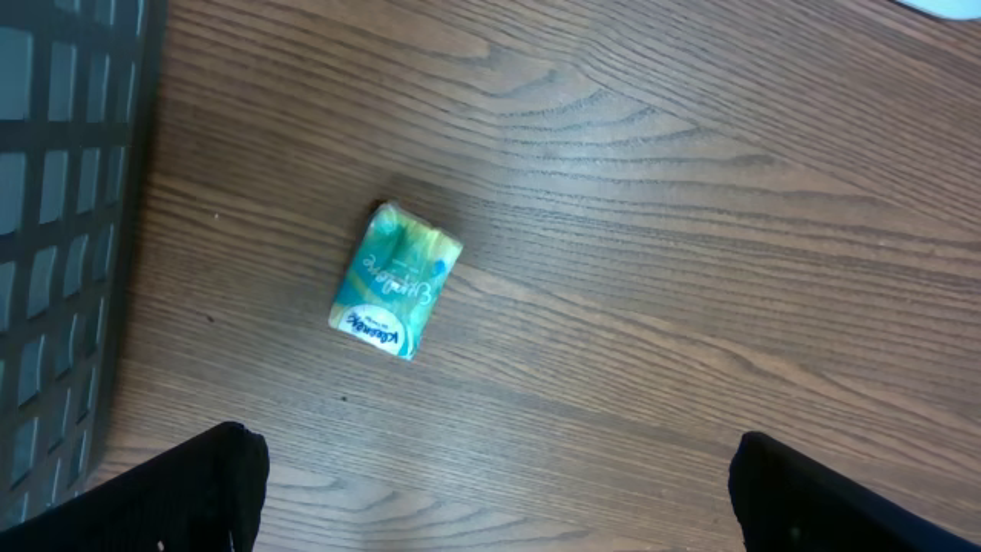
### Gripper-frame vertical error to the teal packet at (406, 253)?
Down by 3.3 centimetres.

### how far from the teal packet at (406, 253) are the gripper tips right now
18.0 centimetres.

